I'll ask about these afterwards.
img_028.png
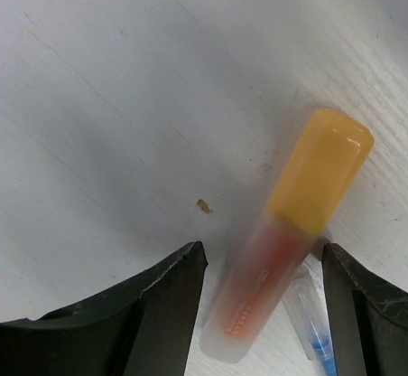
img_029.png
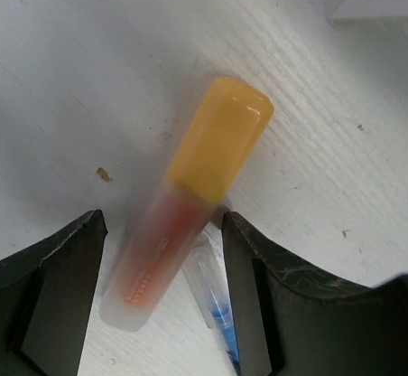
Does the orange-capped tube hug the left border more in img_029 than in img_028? yes
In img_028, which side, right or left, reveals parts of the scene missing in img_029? left
